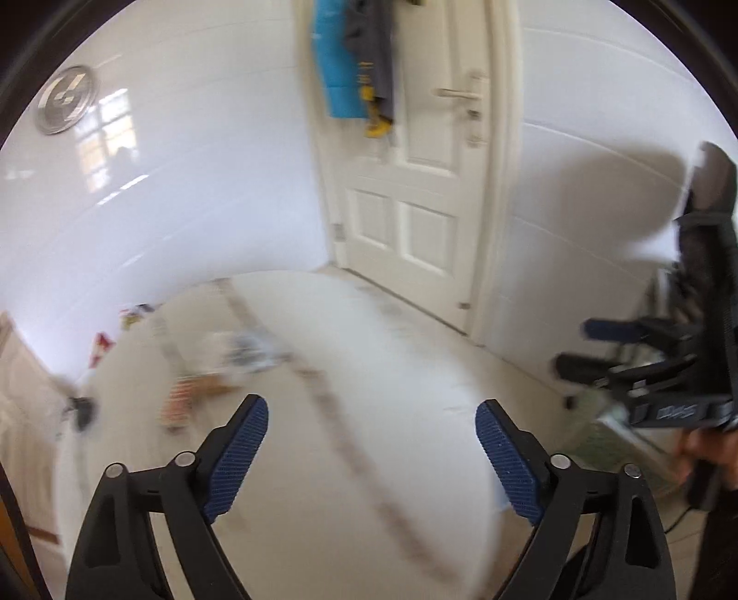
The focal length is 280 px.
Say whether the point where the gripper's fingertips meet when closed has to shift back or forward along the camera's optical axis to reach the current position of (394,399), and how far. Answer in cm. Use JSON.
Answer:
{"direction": "forward", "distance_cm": 12.4}

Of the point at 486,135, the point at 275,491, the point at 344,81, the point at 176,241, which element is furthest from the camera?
the point at 176,241

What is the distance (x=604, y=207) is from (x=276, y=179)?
1297mm

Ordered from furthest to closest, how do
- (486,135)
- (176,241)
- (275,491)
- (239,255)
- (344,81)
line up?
(239,255) > (176,241) > (344,81) > (486,135) > (275,491)

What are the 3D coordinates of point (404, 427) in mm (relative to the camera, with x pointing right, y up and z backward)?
(27, -91, -233)

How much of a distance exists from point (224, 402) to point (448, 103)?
88.6 centimetres

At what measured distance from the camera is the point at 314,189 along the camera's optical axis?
1399 millimetres

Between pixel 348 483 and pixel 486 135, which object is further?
pixel 486 135

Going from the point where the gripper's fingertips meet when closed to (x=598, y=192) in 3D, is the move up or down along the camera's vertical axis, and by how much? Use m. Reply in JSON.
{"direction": "up", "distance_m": 0.332}

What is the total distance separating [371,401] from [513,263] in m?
0.756

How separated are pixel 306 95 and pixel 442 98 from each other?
0.758 m

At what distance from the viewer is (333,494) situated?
0.195 meters

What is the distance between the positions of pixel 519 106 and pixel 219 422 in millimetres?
848

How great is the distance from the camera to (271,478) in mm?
206

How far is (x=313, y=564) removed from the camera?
0.499ft

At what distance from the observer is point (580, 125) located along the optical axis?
17.04 inches

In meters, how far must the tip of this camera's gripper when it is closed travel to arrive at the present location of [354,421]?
0.125

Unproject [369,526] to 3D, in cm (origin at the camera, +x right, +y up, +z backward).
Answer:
(-0.2, -14.9, -17.4)

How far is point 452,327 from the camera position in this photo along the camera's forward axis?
123.0 centimetres

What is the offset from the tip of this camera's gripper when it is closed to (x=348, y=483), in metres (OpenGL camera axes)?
(-0.018, -0.092, -0.070)

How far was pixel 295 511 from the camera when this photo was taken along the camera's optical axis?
0.608 feet

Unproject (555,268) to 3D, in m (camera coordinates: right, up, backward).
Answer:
(0.519, 0.140, -0.714)

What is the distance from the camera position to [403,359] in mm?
286

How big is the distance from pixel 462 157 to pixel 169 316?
2.732 ft

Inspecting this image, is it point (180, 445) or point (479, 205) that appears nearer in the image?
point (180, 445)

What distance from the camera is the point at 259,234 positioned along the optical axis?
131.1 cm
